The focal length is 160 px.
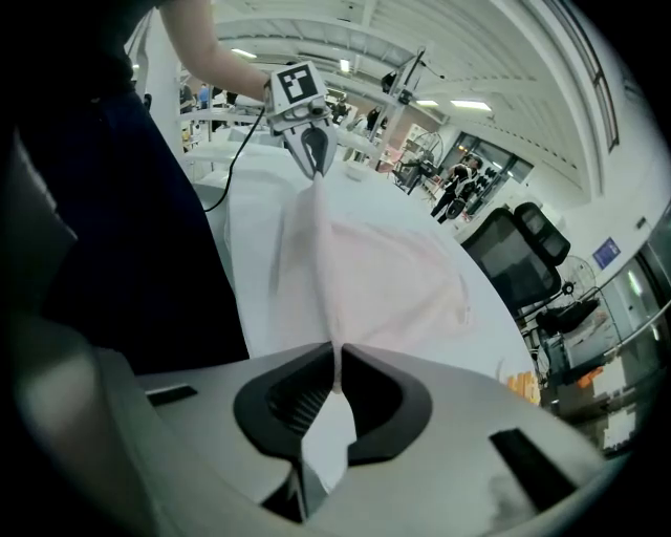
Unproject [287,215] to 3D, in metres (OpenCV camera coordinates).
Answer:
(-0.101, -0.098, 0.310)

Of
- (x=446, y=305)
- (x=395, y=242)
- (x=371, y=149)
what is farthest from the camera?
(x=371, y=149)

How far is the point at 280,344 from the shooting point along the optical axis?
17.0 cm

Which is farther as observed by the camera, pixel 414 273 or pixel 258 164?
pixel 258 164

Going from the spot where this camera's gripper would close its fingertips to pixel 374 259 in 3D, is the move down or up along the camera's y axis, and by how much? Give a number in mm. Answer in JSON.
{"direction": "up", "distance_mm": 60}

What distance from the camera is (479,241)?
0.686m

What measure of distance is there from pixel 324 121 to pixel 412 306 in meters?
0.366

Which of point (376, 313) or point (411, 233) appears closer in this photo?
point (376, 313)

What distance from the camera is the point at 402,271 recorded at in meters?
0.303

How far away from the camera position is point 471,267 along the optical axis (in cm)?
43.2

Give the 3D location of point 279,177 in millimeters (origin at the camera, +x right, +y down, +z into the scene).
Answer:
(-163, -242, 401)

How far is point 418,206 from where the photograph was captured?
58.4 cm

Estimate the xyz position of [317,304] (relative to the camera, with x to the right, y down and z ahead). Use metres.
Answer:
(-0.027, 0.057, 0.211)

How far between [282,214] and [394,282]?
0.259 metres

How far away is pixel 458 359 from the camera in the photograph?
8.61 inches

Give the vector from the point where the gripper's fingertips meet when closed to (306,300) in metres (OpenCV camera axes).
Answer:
(-0.034, -0.001, 0.105)

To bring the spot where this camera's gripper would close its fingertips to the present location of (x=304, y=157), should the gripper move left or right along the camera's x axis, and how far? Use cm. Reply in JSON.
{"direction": "left", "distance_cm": 4.9}

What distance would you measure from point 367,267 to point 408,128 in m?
6.252

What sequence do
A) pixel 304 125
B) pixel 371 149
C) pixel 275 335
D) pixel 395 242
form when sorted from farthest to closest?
pixel 371 149
pixel 395 242
pixel 304 125
pixel 275 335

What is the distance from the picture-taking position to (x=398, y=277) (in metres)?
0.290

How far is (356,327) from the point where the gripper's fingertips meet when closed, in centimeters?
11.5

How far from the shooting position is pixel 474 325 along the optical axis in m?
0.279

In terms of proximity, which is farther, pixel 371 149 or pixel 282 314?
pixel 371 149

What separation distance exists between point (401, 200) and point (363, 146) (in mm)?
937

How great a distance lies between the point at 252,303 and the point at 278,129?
0.272 metres

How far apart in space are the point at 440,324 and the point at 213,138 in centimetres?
277.6

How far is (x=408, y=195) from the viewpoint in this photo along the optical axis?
621 millimetres
